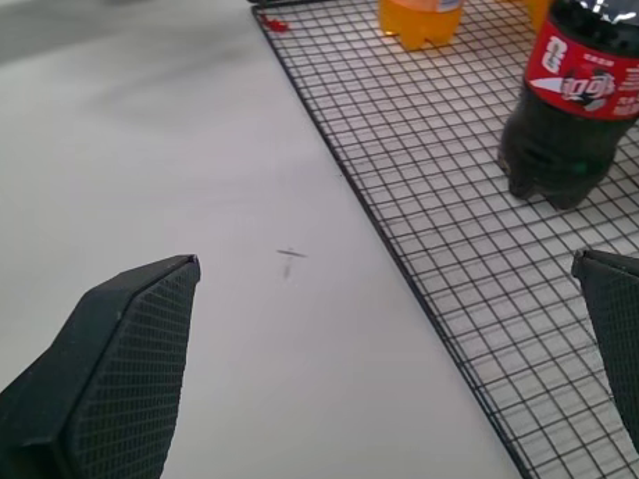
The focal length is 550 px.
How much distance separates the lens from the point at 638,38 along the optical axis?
0.231 meters

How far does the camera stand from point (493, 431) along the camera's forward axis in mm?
220

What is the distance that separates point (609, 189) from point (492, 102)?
0.320 ft

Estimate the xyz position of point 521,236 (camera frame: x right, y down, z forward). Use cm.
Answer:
(10.9, -0.1, 29.0)

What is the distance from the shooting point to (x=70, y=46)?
38.0 centimetres

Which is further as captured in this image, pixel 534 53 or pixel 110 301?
pixel 534 53

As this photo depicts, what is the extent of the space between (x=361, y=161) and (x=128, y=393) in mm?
264

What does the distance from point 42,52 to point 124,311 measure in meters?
0.367

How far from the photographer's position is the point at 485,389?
0.232 meters

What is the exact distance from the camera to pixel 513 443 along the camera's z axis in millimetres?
217

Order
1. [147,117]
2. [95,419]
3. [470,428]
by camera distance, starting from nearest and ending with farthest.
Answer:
[95,419]
[470,428]
[147,117]

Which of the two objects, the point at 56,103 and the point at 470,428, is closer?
the point at 470,428

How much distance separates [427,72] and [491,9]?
117 millimetres

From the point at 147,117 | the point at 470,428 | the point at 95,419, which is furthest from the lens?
the point at 147,117

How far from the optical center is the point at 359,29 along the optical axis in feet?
1.377

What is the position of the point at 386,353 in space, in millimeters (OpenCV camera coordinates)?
(30, 50, 241)

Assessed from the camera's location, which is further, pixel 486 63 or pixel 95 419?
pixel 486 63

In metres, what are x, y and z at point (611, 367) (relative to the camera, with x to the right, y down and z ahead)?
(0.048, 0.021, 0.088)

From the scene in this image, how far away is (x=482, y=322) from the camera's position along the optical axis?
0.253m

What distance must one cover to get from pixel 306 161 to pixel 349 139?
34mm

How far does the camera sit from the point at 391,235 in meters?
0.285

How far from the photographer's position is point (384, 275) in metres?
0.269

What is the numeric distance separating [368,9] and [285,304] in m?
0.293
